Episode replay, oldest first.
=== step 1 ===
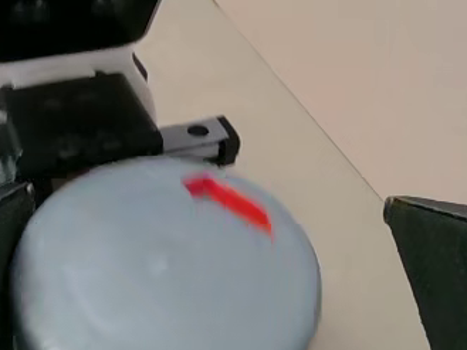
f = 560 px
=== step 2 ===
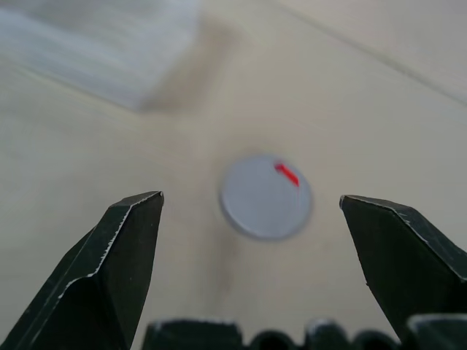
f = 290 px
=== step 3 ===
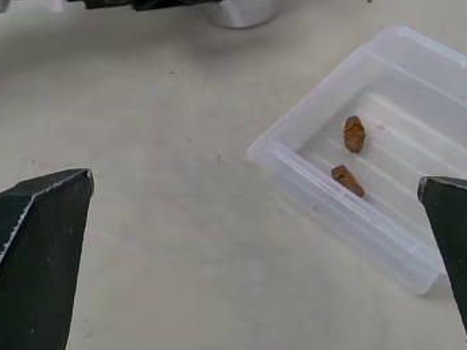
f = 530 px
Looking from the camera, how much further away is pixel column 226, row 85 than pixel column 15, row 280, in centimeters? 25.2 cm
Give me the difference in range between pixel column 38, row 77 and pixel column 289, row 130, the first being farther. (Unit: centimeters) 5.4 cm
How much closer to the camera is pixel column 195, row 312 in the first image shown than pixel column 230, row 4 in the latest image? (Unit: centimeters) 24.8 cm
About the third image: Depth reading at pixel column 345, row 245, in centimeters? 26.1 cm
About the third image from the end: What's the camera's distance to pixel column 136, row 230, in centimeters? 8.9 cm
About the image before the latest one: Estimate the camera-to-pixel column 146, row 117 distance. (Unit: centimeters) 19.6 cm
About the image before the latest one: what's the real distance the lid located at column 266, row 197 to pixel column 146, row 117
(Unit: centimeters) 9.6 cm
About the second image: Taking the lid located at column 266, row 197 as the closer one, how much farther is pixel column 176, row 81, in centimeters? 3.4 cm
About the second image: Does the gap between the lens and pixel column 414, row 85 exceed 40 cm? no
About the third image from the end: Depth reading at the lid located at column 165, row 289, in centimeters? 8.3 cm
